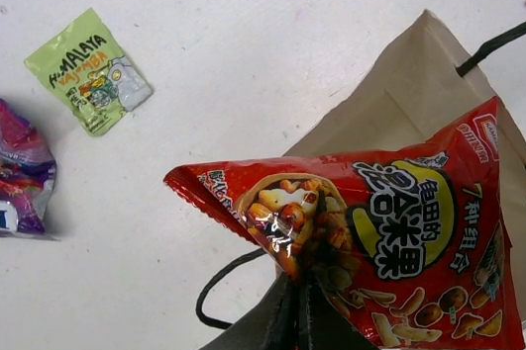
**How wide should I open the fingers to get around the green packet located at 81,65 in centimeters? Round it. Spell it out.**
ten centimetres

